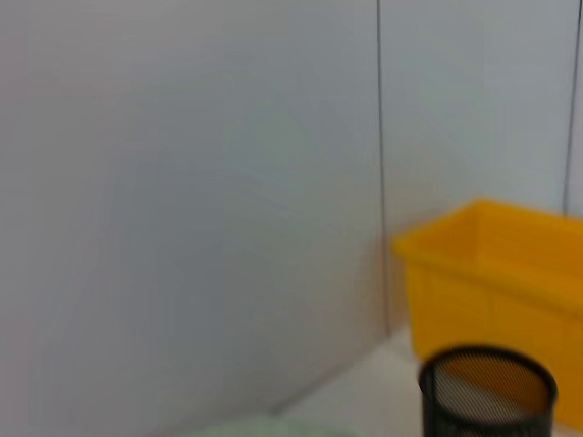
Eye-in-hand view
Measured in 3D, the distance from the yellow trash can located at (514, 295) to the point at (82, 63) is 0.349m.
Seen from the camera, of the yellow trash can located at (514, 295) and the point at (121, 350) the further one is the yellow trash can located at (514, 295).
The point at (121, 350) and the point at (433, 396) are 0.213m apart.
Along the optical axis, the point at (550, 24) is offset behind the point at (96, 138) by 0.388m.
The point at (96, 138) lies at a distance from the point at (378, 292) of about 0.337m.
